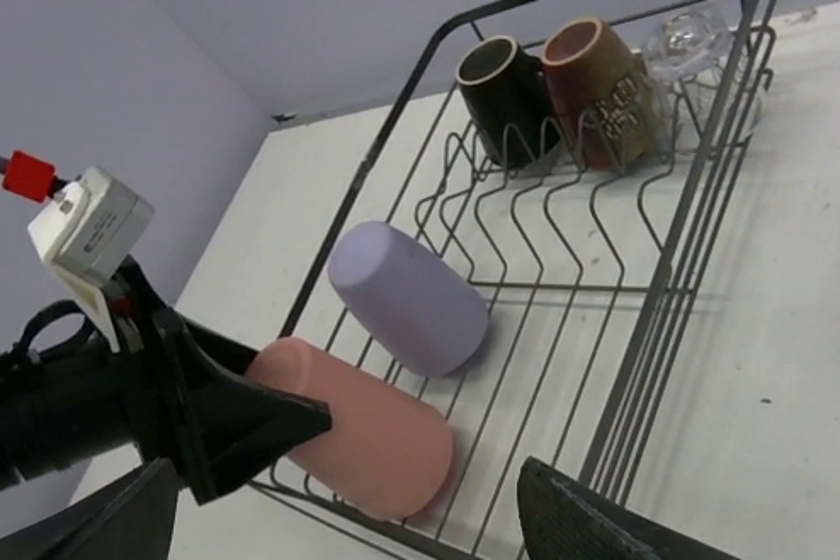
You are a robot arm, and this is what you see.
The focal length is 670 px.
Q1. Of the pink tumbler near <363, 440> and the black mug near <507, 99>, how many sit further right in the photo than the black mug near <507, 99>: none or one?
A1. None.

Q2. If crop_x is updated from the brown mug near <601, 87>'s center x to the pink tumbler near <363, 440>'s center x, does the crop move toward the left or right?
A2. Left.

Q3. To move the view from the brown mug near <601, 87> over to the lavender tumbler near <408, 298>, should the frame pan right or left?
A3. Left.

